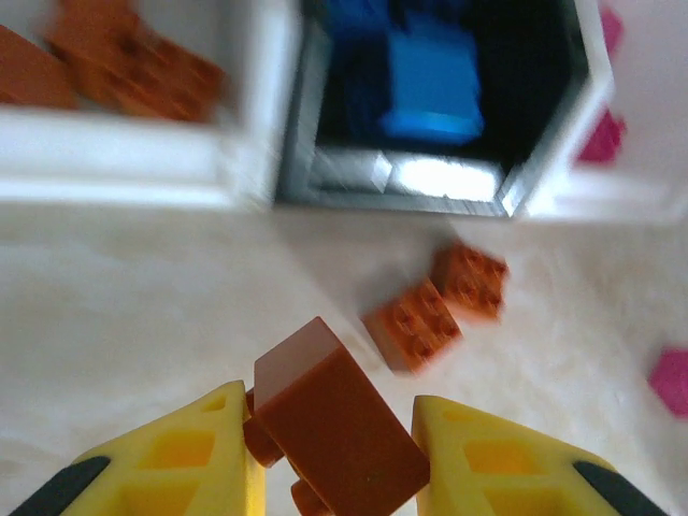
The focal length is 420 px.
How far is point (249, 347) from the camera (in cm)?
17.6
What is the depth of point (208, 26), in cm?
19.5
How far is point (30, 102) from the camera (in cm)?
13.7
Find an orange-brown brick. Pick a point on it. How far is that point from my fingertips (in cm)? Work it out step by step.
Where the fingertips would meet: pixel (340, 415), depth ≈ 9.4 cm
Orange-brown brick: pixel (412, 328), depth ≈ 18.1 cm
Ahead = object depth − fingertip depth = 18.1 − 9.4 = 8.7 cm
Right of the fingertips ≈ 3.1 cm
Down from the fingertips ≈ -0.6 cm
Total distance = √(ahead² + right² + down²) = √(8.7² + 3.1² + (-0.6)²) = 9.3 cm
